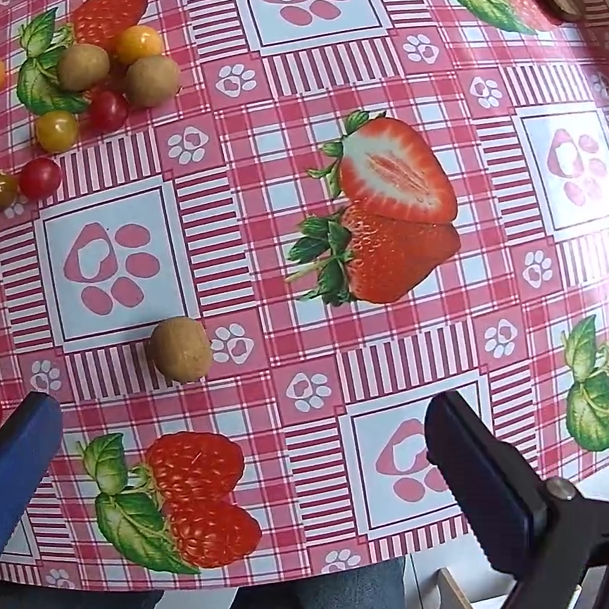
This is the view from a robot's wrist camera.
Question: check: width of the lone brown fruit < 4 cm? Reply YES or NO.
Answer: YES

